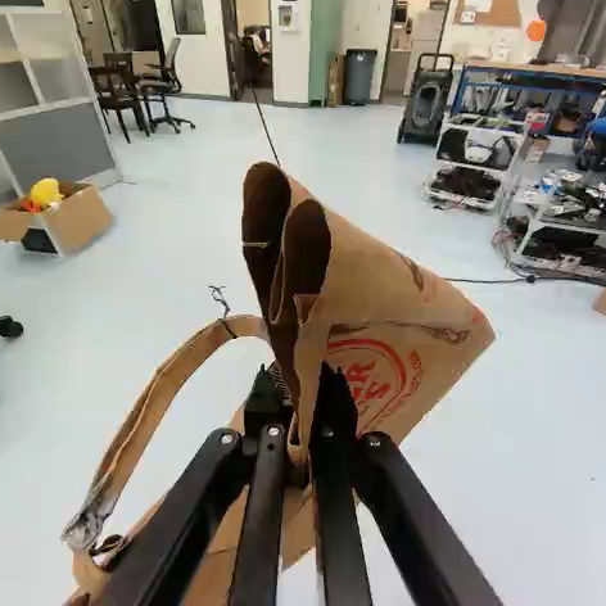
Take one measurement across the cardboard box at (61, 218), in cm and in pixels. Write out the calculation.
Real span ≈ 54.6 cm
Opposite edges: (12, 241), (101, 201)
Apparent span = √((101 − 12)² + (241 − 201)²) = 98 px
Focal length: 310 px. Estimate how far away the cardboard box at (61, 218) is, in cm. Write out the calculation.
Depth = focal length × real span ÷ apparent span = 310 × 54.6 ÷ 98 = 172.7 cm
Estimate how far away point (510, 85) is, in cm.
347.5
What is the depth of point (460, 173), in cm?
252.8
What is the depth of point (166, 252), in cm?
195.2
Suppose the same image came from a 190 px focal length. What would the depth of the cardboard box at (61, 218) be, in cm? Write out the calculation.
Depth = focal length × real span ÷ apparent span = 190 × 54.6 ÷ 98 = 105.9 cm
